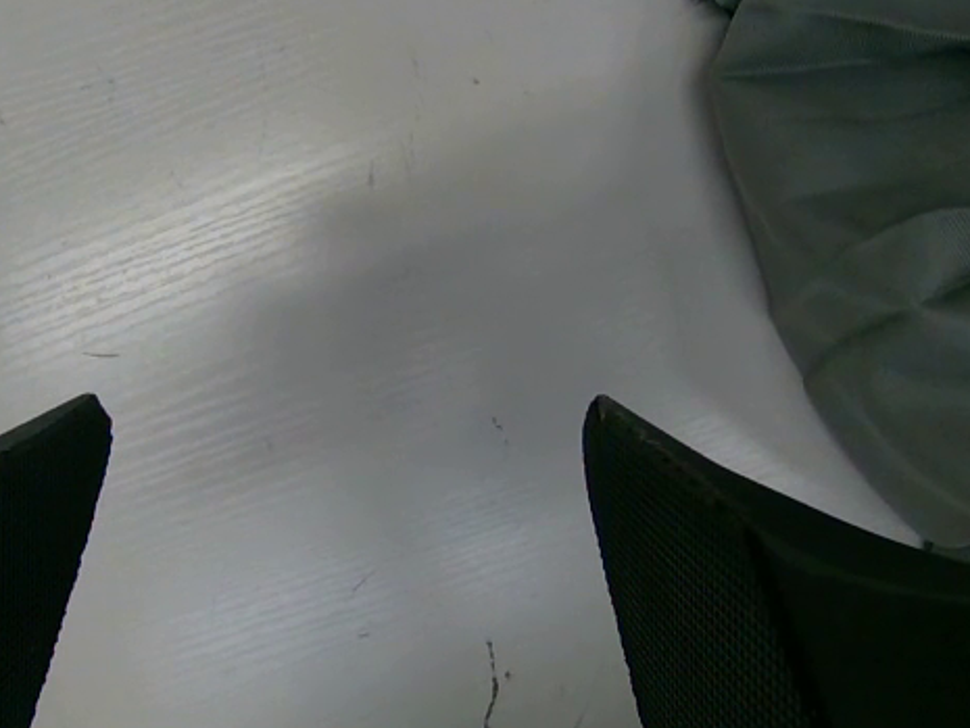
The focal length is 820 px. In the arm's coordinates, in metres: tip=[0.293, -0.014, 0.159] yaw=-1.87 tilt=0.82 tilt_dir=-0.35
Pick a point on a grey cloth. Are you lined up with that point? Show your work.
Grey cloth: pixel (877, 69)
Going straight down, the gripper lands at: (338, 334)
Error right in the image ≈ 0.175 m
Error up in the image ≈ 0.088 m
Image right, in the arm's axes = (cos(yaw), sin(yaw)) = (cos(-1.87), sin(-1.87)) = (-0.295, -0.956)
Image up, in the arm's axes = (-sin(yaw), cos(yaw)) = (0.956, -0.295)
Move = error right × image right + error up × image up = 0.175 × (-0.295, -0.956) + 0.088 × (0.956, -0.295) = (0.033, -0.193) m
Target = tip + move = (0.293, -0.014) + (0.033, -0.193) = (0.326, -0.207) m
Distance to move = √(0.033² + (-0.193)²) = 0.196 m
Lined up (within 0.02 m)? 0.196 ≥ 0.02, so no
